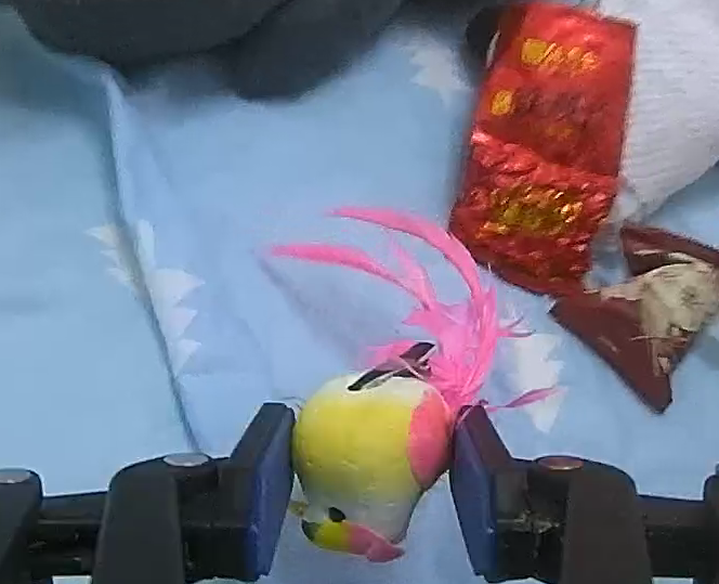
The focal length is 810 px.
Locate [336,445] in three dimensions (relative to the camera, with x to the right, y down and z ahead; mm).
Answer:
(-4, 27, 140)

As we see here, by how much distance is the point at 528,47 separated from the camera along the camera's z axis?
0.277 metres

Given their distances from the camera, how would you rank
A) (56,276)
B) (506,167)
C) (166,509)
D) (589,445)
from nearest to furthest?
(166,509) < (56,276) < (589,445) < (506,167)

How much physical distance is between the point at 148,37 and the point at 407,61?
0.116m

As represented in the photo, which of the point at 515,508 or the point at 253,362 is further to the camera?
the point at 253,362

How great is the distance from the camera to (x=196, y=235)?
0.236 meters

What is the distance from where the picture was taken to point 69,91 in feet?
0.836

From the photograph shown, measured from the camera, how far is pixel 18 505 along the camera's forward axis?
0.088m

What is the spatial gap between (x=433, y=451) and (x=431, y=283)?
120 mm

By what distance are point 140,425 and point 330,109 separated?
143 mm

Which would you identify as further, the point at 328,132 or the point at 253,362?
the point at 328,132

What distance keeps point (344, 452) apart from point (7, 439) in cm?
9.6

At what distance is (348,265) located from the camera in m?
0.250

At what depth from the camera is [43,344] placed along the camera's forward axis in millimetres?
204

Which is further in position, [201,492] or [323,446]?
[323,446]

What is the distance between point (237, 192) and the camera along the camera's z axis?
0.254m

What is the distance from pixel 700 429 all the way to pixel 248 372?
151mm

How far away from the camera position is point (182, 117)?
26.5 centimetres

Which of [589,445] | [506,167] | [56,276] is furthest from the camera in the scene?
[506,167]

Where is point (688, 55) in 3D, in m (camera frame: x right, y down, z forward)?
(0.129, -0.091, 0.291)

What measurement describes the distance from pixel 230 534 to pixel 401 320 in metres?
0.150

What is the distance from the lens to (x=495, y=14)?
0.320m

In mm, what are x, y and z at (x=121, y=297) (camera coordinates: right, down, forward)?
(-66, 2, 219)
